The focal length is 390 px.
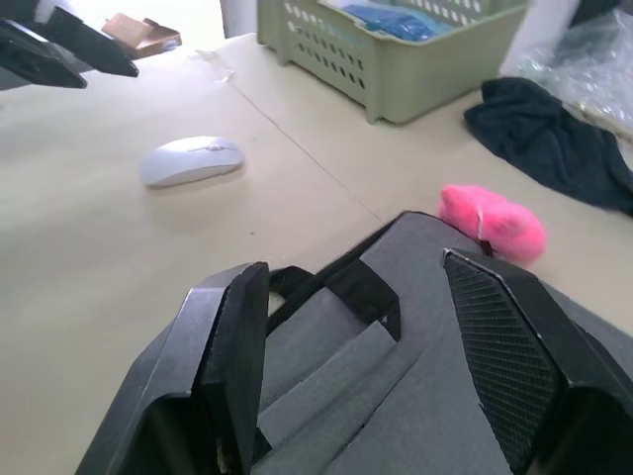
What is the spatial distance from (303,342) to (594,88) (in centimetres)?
48.5

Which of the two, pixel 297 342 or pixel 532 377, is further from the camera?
pixel 297 342

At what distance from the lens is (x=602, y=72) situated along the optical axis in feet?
1.597

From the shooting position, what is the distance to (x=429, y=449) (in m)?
0.222

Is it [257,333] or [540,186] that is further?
[540,186]

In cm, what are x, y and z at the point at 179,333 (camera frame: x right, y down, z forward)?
(-2.3, 1.6, 6.5)

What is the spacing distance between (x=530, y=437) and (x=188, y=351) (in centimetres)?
5.7

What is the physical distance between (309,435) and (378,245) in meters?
0.158

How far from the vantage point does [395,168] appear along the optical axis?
18.43 inches

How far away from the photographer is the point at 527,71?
0.598 meters

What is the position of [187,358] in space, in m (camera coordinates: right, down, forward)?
(-0.020, 0.019, 0.061)

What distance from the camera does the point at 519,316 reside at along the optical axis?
0.219 ft

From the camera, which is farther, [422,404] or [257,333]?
[422,404]

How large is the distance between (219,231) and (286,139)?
6.70 inches

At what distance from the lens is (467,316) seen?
0.091 metres

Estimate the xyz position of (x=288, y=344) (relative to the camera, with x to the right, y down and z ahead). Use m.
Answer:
(-0.018, 0.071, 0.258)

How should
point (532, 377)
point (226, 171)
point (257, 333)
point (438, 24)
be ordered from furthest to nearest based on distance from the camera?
1. point (438, 24)
2. point (226, 171)
3. point (257, 333)
4. point (532, 377)

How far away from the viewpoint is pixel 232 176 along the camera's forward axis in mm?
442

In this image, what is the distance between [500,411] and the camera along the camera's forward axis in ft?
0.239

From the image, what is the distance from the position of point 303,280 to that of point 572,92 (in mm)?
419

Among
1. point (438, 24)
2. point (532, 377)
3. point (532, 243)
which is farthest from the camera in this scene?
point (438, 24)

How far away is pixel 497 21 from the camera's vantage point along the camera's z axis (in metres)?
0.510

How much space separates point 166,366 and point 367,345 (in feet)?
0.688
